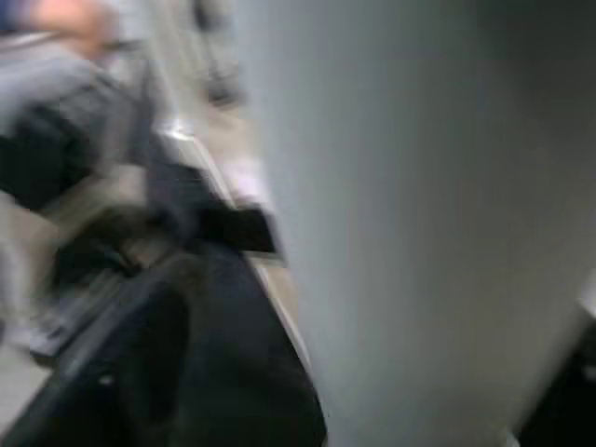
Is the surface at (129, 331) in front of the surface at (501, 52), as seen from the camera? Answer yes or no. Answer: No
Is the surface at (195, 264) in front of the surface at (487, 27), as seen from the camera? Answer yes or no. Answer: No
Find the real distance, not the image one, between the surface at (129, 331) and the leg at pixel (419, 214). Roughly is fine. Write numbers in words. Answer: Five centimetres
